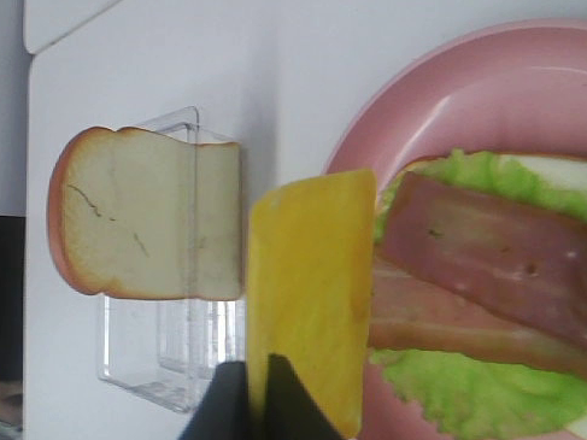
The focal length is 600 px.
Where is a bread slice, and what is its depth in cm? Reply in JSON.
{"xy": [123, 218], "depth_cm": 34.9}
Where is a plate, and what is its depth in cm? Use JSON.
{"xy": [533, 86], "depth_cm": 24.9}
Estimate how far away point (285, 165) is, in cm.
38.5
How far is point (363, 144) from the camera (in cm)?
30.3
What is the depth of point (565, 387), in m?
0.220
